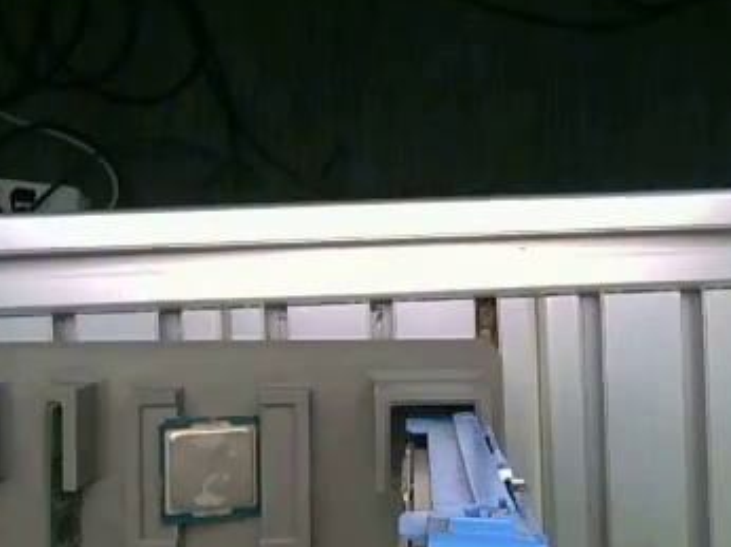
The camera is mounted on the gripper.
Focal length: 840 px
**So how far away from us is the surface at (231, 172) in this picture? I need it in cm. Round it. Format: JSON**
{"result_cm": 117}

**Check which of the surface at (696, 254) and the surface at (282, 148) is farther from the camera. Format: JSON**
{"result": "surface at (282, 148)"}

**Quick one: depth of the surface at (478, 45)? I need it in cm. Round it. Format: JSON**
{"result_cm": 116}

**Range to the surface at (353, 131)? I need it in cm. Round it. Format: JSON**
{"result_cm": 117}

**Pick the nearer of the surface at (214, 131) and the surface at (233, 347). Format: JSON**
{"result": "surface at (233, 347)"}

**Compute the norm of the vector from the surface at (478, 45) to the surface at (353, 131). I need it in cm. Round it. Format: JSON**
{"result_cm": 21}

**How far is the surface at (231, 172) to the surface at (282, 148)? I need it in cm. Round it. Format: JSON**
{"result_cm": 8}

